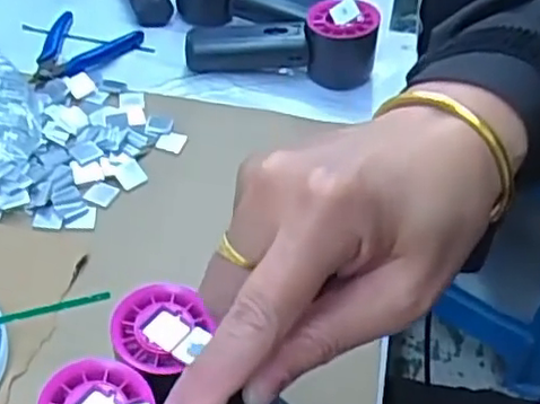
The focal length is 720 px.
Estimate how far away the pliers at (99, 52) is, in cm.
61.2
